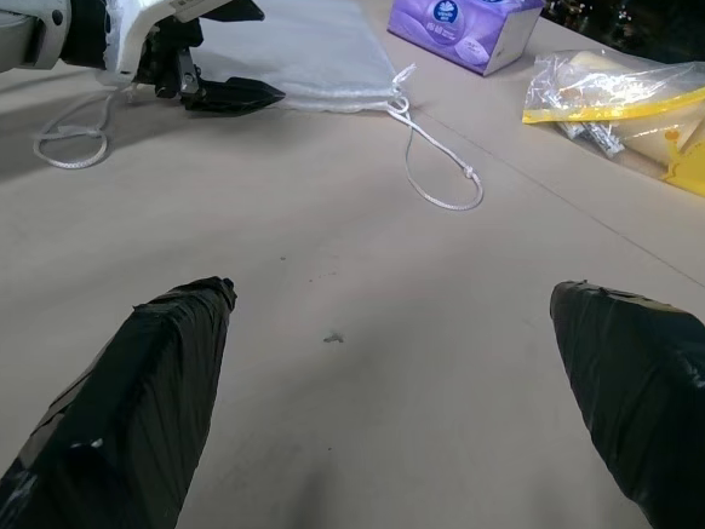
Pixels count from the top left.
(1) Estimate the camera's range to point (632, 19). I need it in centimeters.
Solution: 81.6
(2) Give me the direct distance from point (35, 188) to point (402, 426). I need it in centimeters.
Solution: 21.7
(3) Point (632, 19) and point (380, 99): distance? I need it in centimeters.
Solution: 69.8
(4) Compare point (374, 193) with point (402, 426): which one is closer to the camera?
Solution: point (402, 426)
